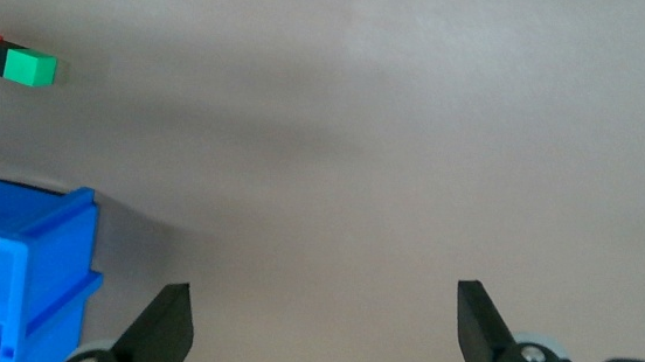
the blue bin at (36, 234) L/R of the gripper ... left
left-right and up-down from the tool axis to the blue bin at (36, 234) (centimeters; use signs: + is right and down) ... [-31.8, 8.8]
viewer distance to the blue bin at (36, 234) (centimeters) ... 46.6
